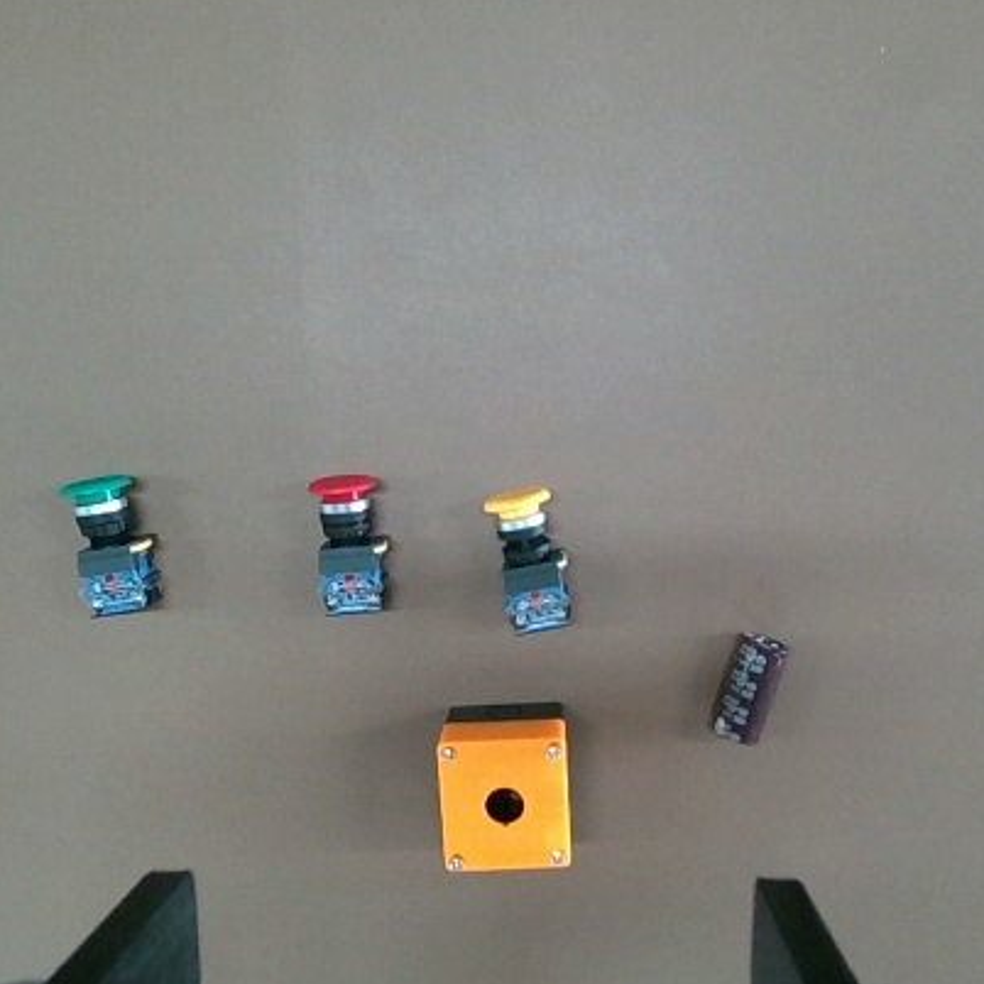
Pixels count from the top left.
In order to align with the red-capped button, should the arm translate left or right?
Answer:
left
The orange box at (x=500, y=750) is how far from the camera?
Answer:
approx. 525 millimetres
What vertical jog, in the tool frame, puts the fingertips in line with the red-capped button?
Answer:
up: 54 millimetres
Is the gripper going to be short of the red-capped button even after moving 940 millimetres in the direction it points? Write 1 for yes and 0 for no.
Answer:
0
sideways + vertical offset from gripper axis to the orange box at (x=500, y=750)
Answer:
left: 12 millimetres, down: 89 millimetres
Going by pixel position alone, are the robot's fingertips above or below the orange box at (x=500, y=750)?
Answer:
below
